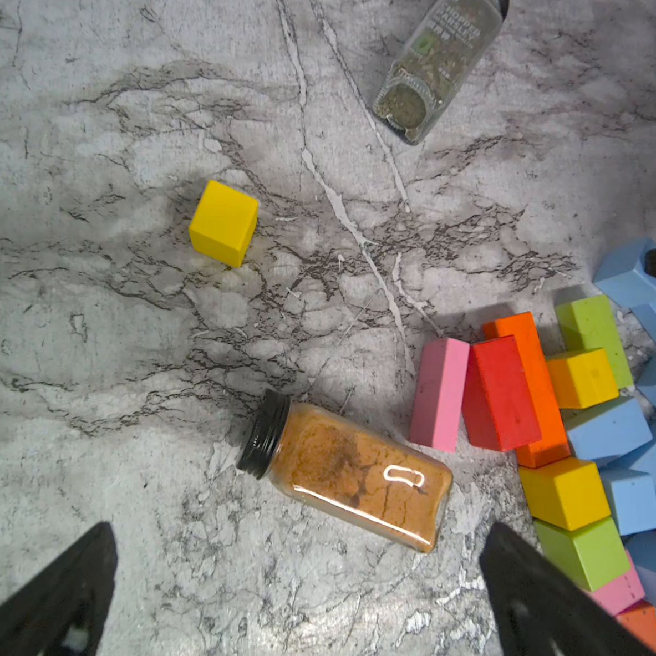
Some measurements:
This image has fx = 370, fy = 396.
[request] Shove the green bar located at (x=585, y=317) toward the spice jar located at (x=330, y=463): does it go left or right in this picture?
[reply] left
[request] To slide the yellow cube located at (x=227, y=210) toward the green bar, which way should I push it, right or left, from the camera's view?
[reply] right
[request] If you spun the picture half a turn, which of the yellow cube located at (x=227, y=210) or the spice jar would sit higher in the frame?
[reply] the spice jar
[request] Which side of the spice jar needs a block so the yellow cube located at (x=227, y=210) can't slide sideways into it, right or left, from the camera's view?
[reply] left
